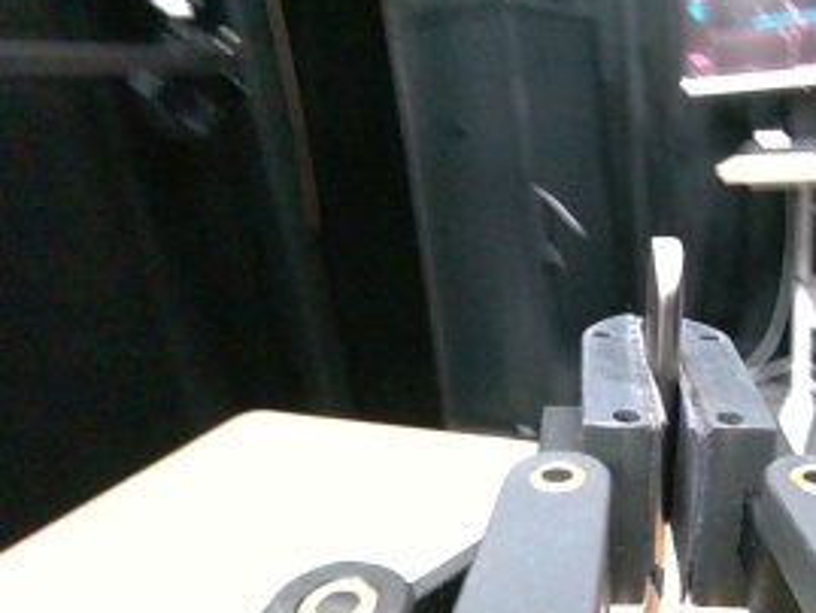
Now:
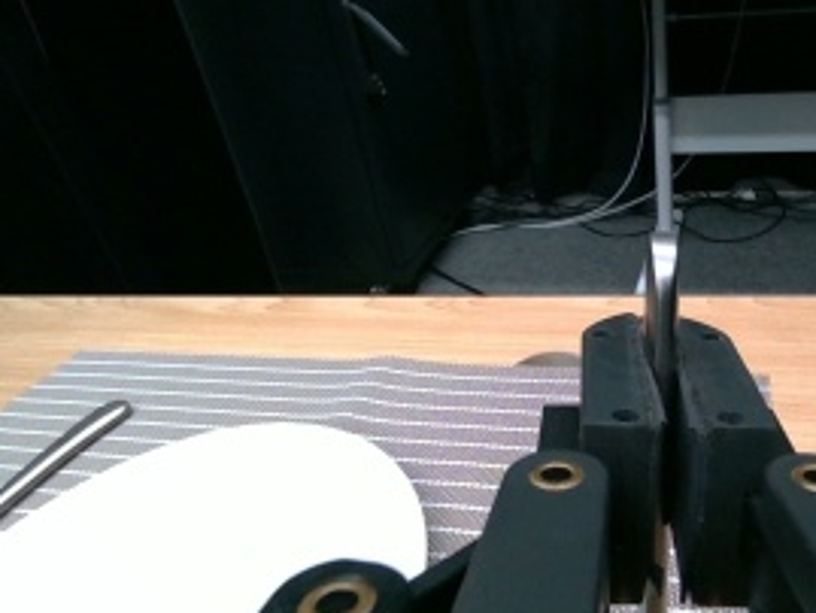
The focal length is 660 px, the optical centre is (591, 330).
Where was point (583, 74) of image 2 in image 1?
[730, 253]
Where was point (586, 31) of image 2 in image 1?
[736, 217]
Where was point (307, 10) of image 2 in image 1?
[509, 198]
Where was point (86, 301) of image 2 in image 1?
[368, 431]
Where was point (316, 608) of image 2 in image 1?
on the gripper
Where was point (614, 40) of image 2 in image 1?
[761, 226]
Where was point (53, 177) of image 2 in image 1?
[297, 317]
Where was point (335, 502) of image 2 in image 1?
hidden
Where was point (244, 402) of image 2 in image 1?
hidden
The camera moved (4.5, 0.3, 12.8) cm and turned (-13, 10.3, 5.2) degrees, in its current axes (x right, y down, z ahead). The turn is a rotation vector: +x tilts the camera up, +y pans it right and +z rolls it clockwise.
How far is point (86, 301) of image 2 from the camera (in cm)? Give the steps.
Match in image 1: (368, 431)
Lens distortion: small
With the camera's turn undone = (368, 431) rotated by (13, -10.3, -5.2) degrees = (234, 309)
Parallax in x = 234 - 86 = 148 px
Pixels from centre = 234 - 591 = -357 px
Depth = (focal length * move right - pixels from centre * move ahead) / parallax = (660 * 4.5 - (-357) * 12.8) / 148 = (2970 - (-4569.6)) / 148 = 7539.6 / 148 = 50.9 cm
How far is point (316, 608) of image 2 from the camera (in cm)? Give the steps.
Match in image 1: it moves with the camera, so can't triangulate
Depth by eye ~ 5.7 cm
